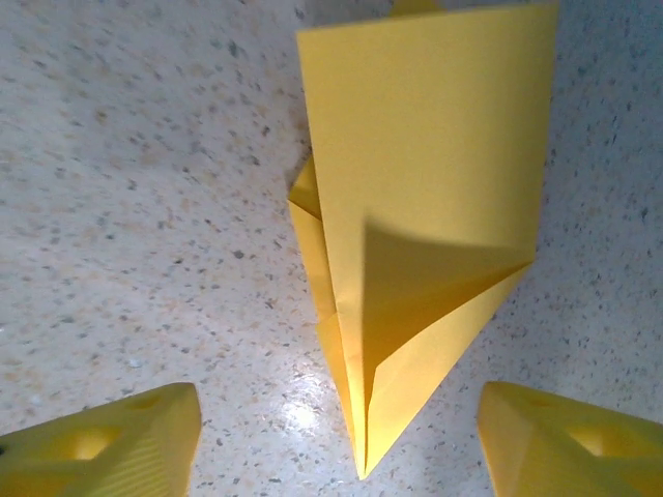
Prompt: How far is it from the surface at (489, 439) over to the surface at (338, 318)?
A: 131 millimetres
B: 72 millimetres
Response: B

Prompt: From where this photo was taken, how far away is the surface at (409, 370)?
A: 318 millimetres
B: 162 millimetres
C: 83 millimetres
Response: B

Prompt: Distance of the surface at (489, 439) from camera < 160 millimetres?
A: Yes
B: No
Response: A

Prompt: I want to know how far the surface at (338, 318) is from the camera.
A: 244 millimetres
B: 150 millimetres
Response: B

Prompt: Would you say the surface at (59, 135) or the surface at (139, 362) is farther from the camera?
A: the surface at (139, 362)
B: the surface at (59, 135)
Response: A

